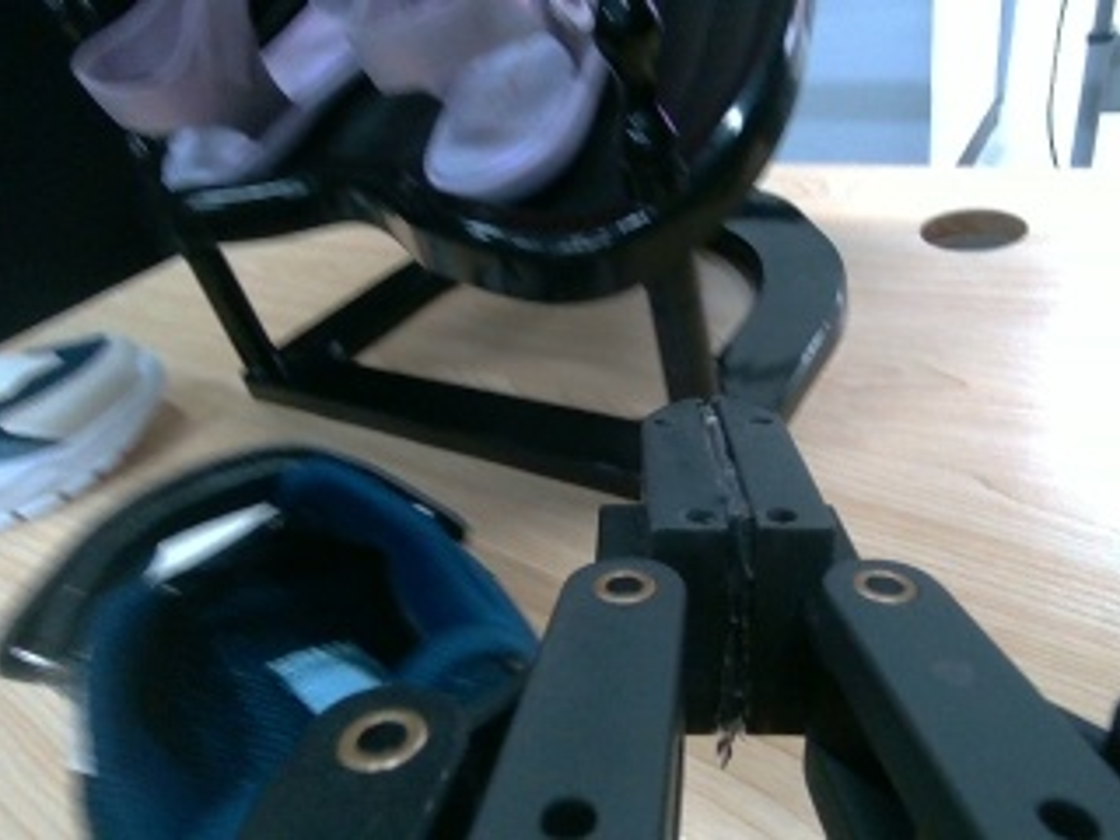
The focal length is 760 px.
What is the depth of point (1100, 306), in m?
0.307
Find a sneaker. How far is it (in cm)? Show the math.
Position in the image: (22, 421)
Edges: (25, 353), (37, 517)
Size in pixels = √((37 − 25)² + (517 − 353)²) = 164 px
Physical size ≈ 7.5 cm
Depth = focal length × physical size ÷ size in pixels = 760 × 7.5 ÷ 164 = 34.8 cm
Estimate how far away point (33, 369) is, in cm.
33.7
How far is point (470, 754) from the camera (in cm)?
5.6
